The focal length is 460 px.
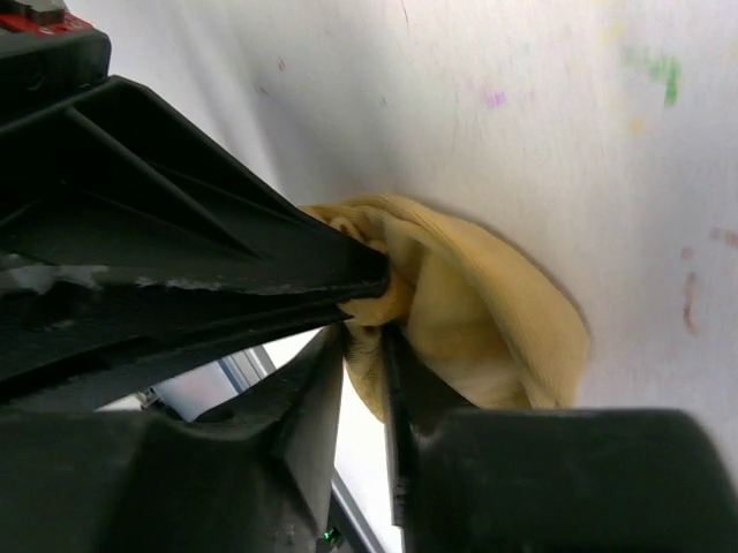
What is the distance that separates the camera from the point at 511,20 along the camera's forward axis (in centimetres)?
8.0

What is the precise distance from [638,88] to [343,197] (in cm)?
8.5

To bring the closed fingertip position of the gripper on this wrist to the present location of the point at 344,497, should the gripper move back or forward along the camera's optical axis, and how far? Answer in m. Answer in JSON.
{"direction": "forward", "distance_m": 0.181}

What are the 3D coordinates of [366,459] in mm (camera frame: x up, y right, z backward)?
(-106, -7, -260)

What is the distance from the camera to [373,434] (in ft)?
0.76

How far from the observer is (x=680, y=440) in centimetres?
3.3

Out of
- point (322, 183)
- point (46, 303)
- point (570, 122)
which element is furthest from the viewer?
point (322, 183)

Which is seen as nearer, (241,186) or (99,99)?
(99,99)

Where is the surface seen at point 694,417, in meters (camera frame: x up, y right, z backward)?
(-0.032, 0.071, -0.101)

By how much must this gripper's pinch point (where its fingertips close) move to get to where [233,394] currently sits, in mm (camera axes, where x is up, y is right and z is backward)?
(-77, -109, -207)

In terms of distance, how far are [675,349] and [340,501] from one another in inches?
11.77

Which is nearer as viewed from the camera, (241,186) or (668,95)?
(668,95)

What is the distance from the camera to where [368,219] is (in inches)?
4.80

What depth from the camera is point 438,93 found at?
9.8 centimetres

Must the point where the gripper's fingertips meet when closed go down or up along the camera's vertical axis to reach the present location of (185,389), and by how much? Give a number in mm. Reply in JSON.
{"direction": "down", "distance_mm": 116}

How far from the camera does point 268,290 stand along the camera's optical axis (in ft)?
0.31

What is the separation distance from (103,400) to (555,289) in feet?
0.32

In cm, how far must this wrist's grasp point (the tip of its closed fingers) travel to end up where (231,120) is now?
8.5

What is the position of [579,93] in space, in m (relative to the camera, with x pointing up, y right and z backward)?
(0.032, 0.036, -0.079)

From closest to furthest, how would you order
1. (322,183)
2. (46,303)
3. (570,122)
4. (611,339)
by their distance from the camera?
(46,303)
(570,122)
(611,339)
(322,183)

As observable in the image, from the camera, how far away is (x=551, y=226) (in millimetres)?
98

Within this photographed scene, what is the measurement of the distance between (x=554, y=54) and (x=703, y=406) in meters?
0.08

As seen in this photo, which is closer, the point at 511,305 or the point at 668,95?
the point at 668,95

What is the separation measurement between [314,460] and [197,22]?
132 mm

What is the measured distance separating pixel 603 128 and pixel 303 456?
7.7 centimetres

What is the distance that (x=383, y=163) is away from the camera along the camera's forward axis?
0.395 feet

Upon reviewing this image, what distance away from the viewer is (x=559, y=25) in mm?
76
